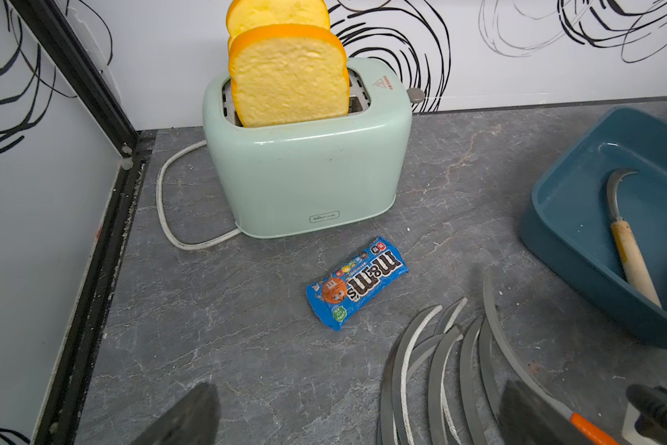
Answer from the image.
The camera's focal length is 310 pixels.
### What's the distance from the claw tips to the toaster at (304, 175) (inches)? Answer in a sentence.
The Euclidean distance from the gripper fingertips to the toaster at (304, 175) is 10.1 in.

